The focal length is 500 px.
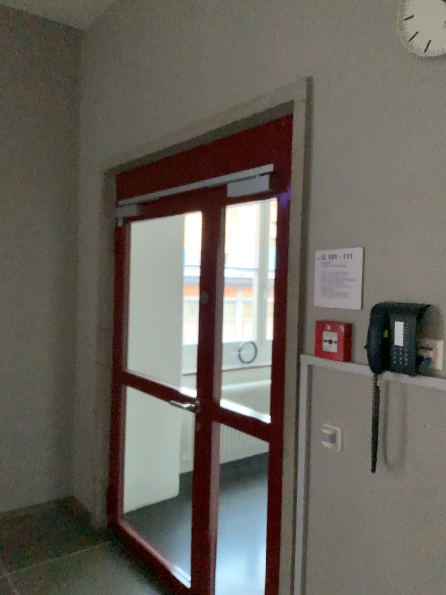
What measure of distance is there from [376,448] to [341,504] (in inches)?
11.3

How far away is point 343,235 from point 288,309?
1.18 ft

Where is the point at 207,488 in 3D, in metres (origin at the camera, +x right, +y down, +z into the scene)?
(-0.07, 0.94, 2.39)

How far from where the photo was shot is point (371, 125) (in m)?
1.66

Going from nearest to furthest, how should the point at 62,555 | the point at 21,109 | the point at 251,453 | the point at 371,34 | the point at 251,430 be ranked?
the point at 371,34, the point at 251,430, the point at 62,555, the point at 21,109, the point at 251,453

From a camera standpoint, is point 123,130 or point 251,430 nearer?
point 251,430

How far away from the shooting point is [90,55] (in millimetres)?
3549

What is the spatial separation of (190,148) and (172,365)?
1.82m

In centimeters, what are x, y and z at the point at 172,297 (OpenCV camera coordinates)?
(-38, 5, 383)

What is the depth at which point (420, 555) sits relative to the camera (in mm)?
1503

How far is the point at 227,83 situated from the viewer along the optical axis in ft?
7.50

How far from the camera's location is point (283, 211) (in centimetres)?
197

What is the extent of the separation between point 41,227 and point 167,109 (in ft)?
4.56

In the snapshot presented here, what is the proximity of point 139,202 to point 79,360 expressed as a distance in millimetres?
1282

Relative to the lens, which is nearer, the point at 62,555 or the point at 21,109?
the point at 62,555

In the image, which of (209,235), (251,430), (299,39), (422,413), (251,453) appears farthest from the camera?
(251,453)

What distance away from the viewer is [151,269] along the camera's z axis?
377 cm

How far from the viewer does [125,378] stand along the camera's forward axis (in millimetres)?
3074

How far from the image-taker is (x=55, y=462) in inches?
143

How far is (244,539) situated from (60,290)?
2105mm

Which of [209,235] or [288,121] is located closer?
[288,121]

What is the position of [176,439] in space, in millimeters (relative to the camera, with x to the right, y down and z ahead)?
(-354, 1151, 3895)

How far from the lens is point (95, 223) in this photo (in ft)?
11.3
